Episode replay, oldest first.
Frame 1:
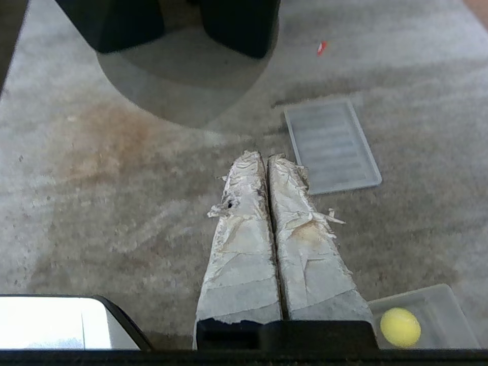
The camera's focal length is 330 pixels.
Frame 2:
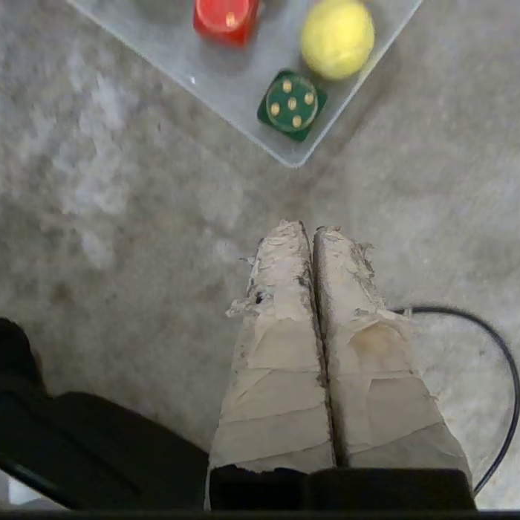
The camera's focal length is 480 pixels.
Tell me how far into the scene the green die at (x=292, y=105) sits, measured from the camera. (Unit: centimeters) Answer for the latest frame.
41.3 cm
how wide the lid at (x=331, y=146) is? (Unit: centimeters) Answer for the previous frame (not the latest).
18.6 cm
